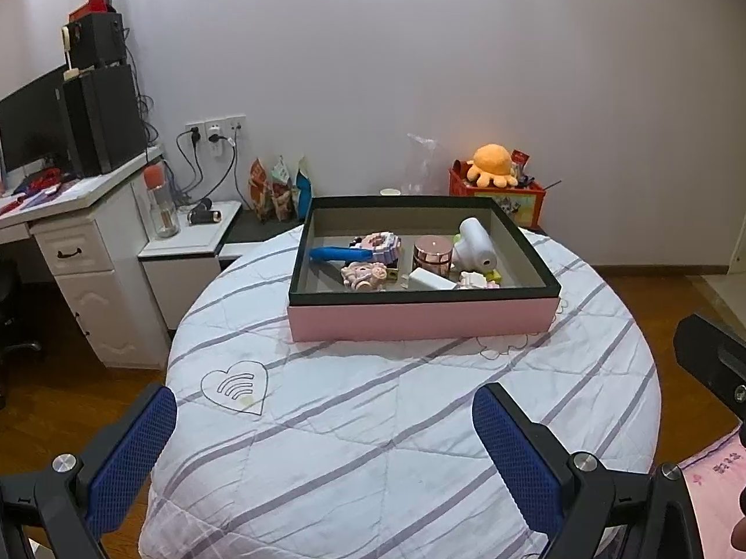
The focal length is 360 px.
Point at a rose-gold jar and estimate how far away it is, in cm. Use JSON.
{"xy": [431, 250], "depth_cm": 38.3}
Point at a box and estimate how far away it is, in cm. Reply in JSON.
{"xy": [324, 310], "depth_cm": 34.1}
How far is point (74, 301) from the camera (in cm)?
106.4
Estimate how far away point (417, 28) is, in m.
1.003
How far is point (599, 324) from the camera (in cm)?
33.0
